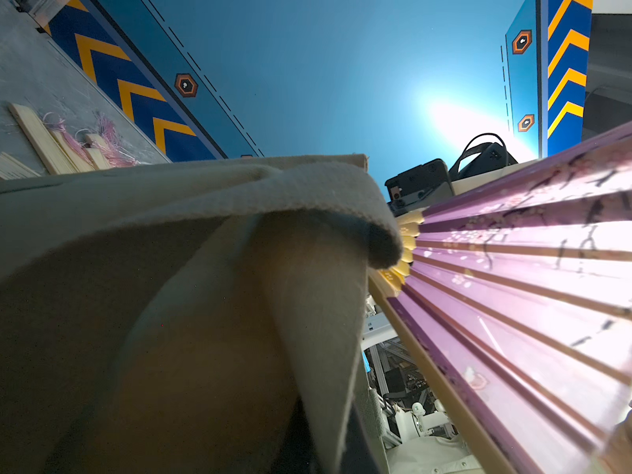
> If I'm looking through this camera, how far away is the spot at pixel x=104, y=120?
48.6cm.
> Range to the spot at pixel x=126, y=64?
55.1cm.
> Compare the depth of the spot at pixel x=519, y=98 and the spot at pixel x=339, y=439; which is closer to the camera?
The spot at pixel x=339, y=439.
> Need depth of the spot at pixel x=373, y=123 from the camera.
64.7cm.
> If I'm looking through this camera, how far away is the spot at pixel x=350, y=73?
57.7cm.
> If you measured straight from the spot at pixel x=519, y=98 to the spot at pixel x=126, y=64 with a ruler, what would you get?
89.2cm.
